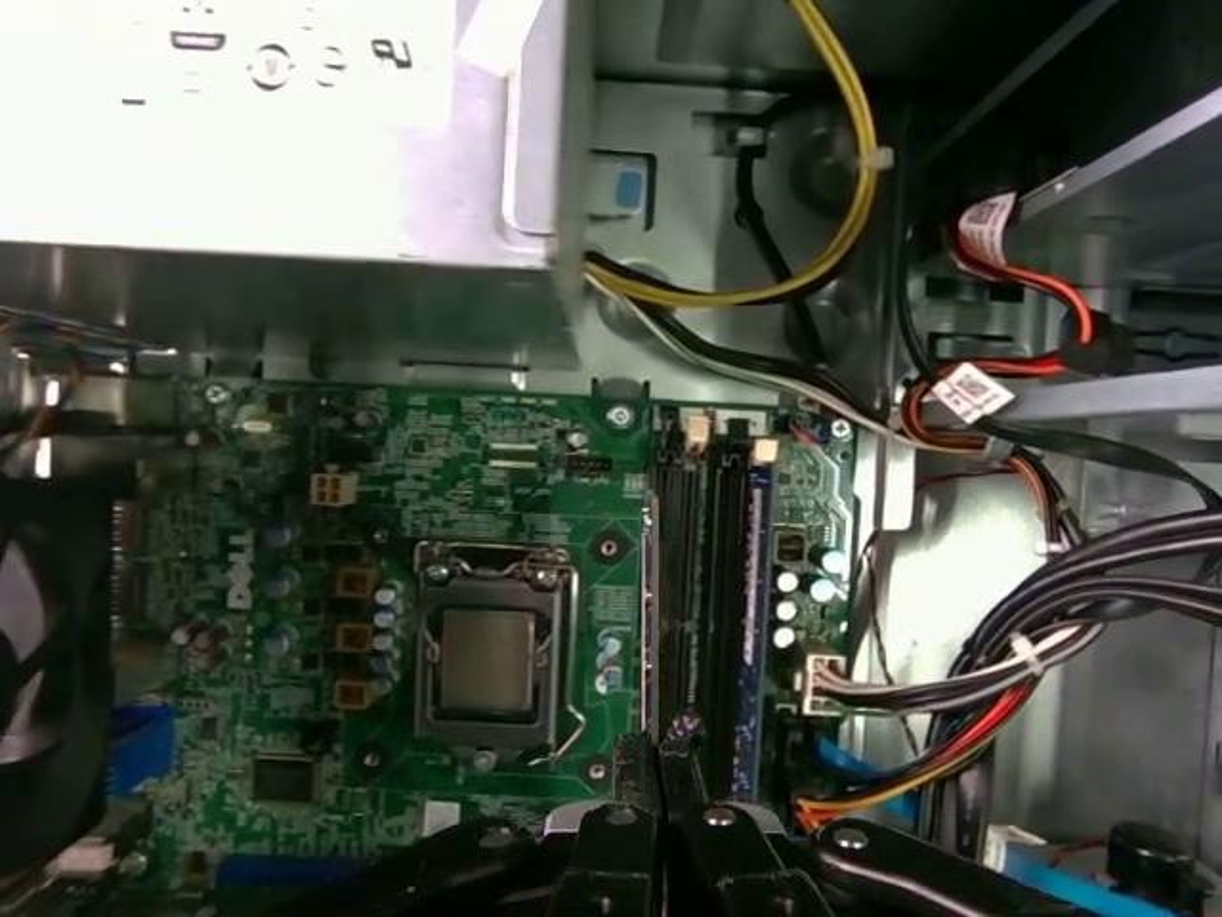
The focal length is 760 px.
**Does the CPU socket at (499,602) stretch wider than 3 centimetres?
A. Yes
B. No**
A

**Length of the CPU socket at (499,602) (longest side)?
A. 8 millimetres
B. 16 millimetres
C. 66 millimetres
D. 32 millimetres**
C

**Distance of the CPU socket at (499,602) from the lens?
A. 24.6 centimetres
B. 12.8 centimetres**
A

